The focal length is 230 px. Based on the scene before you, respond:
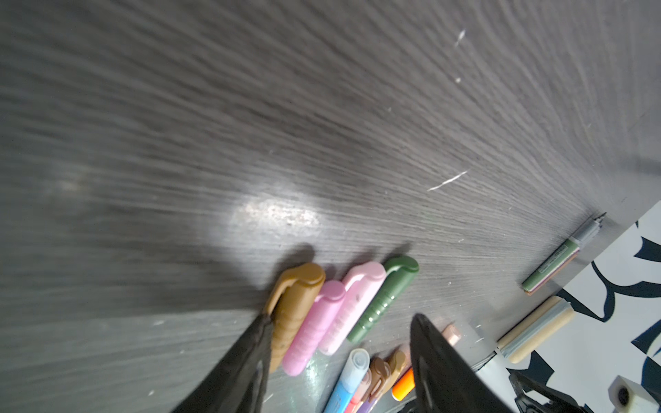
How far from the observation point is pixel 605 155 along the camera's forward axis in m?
0.185

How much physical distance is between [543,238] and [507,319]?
0.933ft

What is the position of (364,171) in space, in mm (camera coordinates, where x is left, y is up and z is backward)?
(-9, 9, -84)

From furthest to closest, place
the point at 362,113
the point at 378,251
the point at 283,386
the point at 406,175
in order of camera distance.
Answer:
the point at 283,386
the point at 378,251
the point at 406,175
the point at 362,113

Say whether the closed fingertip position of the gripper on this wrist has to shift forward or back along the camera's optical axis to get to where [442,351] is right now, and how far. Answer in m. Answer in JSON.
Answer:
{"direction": "back", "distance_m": 0.022}

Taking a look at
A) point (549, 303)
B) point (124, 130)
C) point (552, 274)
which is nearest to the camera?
point (124, 130)

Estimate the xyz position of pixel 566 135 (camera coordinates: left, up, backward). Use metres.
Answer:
(-0.136, 0.034, -0.138)

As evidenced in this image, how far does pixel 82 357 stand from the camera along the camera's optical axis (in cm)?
7.5

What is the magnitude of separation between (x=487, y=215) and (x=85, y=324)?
192mm

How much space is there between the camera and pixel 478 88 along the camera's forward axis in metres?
0.086

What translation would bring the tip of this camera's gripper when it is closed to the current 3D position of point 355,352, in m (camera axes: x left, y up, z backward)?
(-0.013, -0.060, -0.081)

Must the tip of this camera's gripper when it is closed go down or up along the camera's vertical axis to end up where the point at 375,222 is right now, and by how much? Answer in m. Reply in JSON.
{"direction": "up", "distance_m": 0.040}

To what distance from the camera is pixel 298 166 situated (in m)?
0.072

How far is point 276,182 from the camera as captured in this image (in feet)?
0.234

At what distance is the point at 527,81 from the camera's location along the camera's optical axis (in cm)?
9.6

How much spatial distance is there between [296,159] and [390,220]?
5.6 cm

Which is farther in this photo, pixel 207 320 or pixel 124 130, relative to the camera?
pixel 207 320

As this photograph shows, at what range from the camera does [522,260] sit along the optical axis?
0.249 metres

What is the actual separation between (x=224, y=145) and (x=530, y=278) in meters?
0.398

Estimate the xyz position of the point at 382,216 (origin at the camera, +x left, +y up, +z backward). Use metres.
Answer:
(-0.019, -0.008, -0.103)

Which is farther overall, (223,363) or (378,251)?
(378,251)

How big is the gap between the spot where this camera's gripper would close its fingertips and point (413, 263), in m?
0.053

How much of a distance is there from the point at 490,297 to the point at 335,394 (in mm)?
207

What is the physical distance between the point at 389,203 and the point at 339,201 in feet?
0.084

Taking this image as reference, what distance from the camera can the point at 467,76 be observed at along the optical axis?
8.1 cm

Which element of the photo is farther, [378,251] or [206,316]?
[378,251]

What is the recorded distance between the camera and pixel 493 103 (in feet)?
0.309
